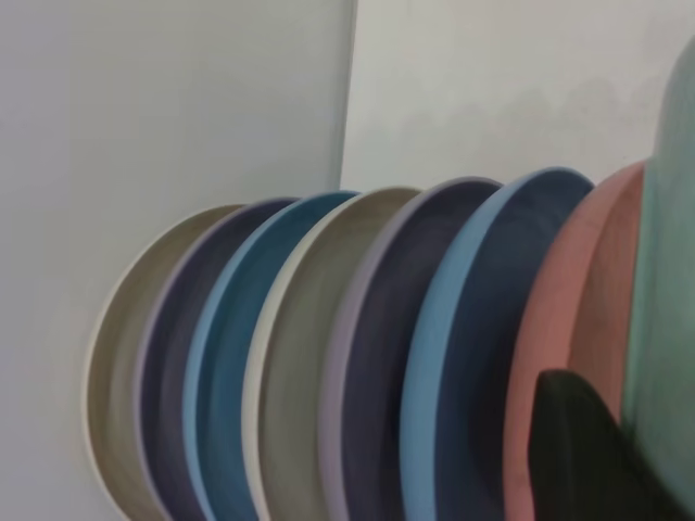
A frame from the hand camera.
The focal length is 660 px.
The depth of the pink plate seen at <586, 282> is 8.2 inches.
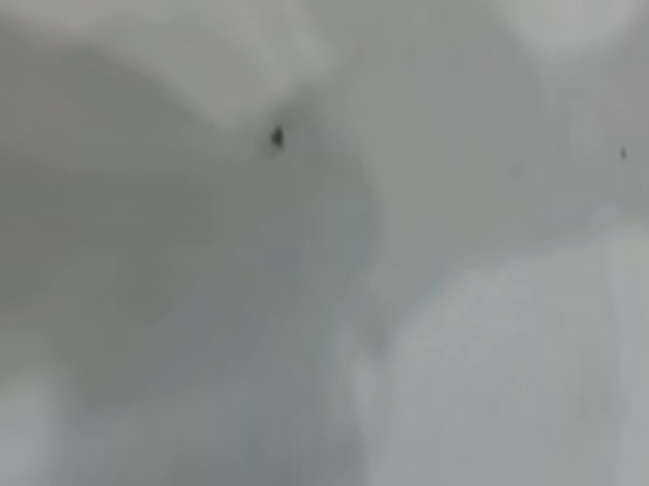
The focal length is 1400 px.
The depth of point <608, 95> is 17.8 inches.
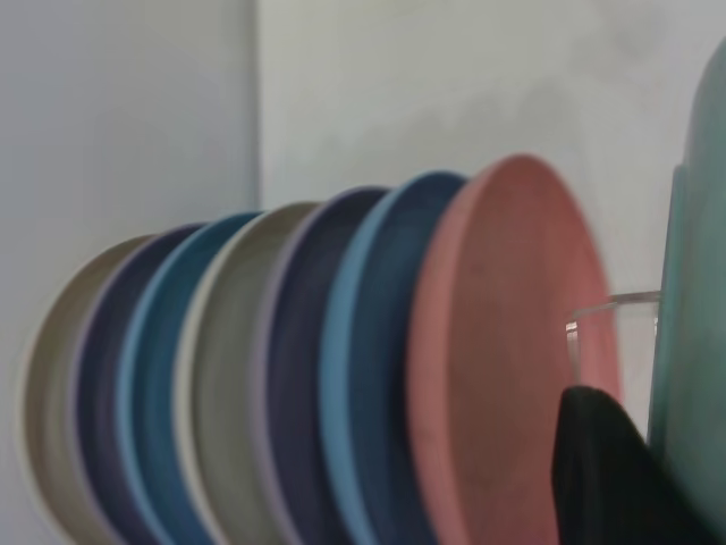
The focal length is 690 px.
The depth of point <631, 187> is 15.6 inches.
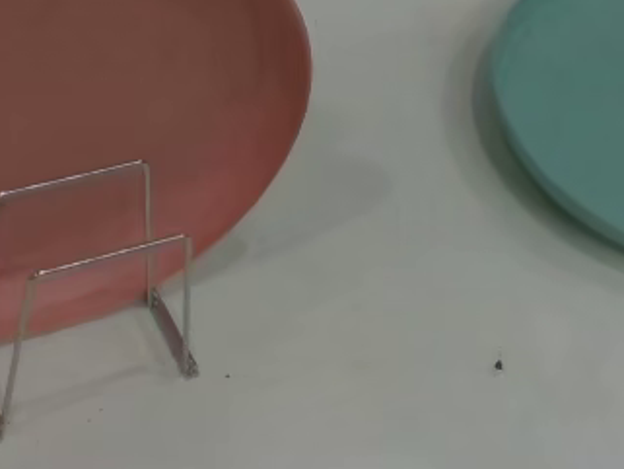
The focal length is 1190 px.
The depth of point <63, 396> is 18.7 inches.
